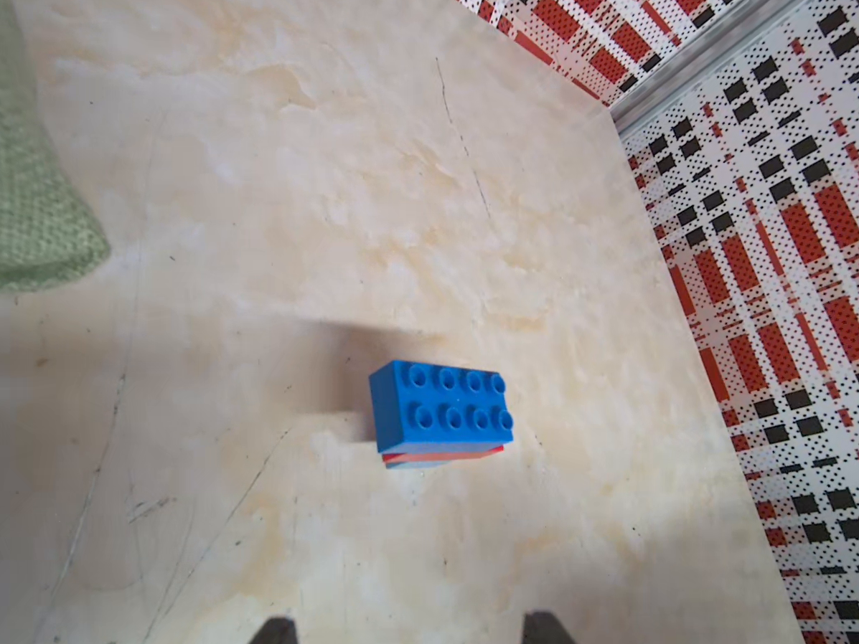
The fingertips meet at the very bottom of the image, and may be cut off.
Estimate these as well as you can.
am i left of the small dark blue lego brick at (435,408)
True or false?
True

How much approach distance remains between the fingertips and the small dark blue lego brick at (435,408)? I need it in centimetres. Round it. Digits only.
11

